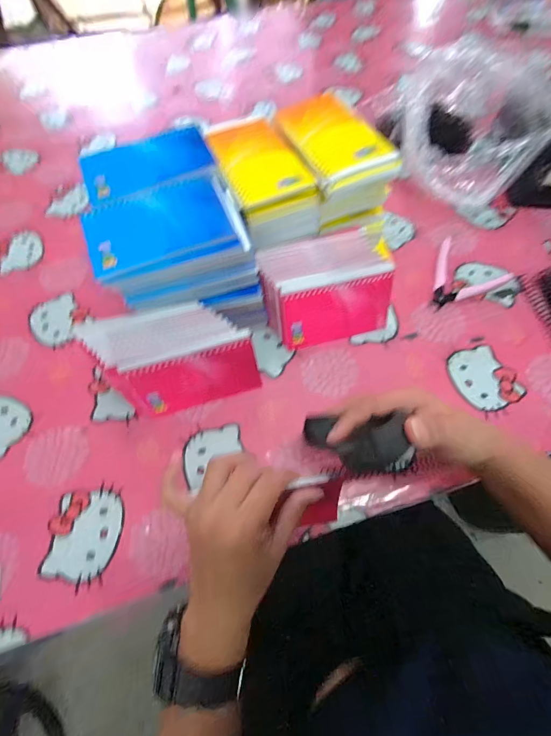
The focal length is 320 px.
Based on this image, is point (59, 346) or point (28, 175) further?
point (28, 175)

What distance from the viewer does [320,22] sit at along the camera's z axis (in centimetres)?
82.0

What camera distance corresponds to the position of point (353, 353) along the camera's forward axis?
0.390 m

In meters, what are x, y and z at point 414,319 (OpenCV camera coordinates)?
(0.179, -0.063, 0.409)

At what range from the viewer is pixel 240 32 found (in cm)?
80.9

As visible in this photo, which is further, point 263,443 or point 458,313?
point 458,313

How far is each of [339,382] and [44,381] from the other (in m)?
0.358

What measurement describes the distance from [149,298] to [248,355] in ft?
0.368

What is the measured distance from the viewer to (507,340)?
15.33 inches

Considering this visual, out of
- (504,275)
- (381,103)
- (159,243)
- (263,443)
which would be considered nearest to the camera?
(159,243)

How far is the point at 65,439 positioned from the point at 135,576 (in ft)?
0.541

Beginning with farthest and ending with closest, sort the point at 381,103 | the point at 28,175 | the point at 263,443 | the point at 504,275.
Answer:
1. the point at 28,175
2. the point at 381,103
3. the point at 504,275
4. the point at 263,443

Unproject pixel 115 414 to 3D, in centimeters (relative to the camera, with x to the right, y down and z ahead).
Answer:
(-18.4, 5.3, 36.2)

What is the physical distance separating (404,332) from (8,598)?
0.497 meters

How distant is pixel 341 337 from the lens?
0.399 metres

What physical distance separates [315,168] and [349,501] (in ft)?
1.108

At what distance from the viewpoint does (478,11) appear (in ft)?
2.708

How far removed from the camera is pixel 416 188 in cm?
49.3

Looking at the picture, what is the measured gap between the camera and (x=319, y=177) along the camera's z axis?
317 mm

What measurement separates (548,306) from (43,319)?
658 mm

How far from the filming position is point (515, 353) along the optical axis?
1.256 feet

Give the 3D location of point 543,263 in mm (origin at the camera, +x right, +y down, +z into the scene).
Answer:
(377, -147, 444)

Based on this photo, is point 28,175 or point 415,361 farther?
point 28,175
